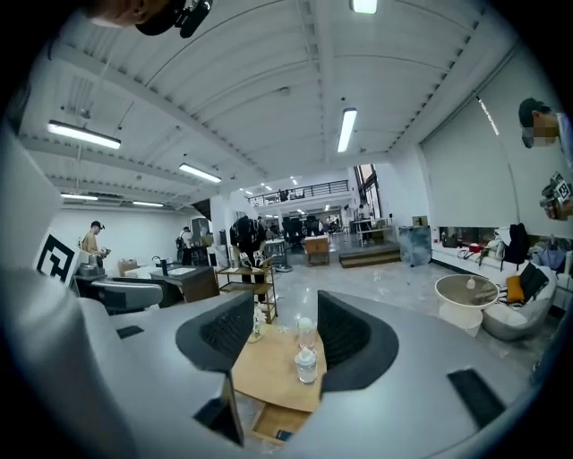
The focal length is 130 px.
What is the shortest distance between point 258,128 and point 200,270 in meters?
2.303

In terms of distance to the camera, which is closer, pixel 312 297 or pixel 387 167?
pixel 312 297

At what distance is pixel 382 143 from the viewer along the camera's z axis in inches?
100.77

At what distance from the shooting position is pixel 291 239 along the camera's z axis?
14.385 feet

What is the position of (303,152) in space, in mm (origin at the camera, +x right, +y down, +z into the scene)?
(387, -1712, 2935)

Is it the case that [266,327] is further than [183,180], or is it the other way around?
[183,180]

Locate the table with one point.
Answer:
[264, 367]

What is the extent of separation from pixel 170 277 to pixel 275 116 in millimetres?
2559

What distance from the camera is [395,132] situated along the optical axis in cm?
206.2

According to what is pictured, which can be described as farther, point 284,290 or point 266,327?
point 284,290

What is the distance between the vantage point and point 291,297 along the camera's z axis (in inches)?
78.36

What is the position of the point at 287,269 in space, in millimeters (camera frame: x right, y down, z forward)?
(31, 1122, 3345)

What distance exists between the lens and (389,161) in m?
2.975

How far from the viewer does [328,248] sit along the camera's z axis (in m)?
3.276

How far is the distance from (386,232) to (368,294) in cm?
299.4

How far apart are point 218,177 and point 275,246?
2411mm

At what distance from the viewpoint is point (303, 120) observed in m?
1.905

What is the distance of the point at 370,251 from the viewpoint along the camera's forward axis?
9.892ft
